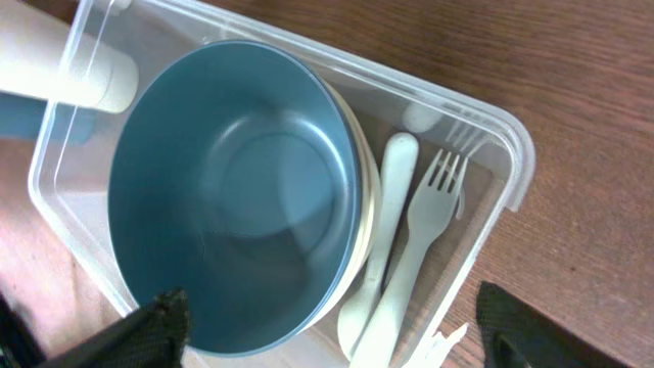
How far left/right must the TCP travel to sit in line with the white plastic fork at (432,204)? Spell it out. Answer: three inches to the right
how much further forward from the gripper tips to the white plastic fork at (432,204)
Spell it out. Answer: five inches
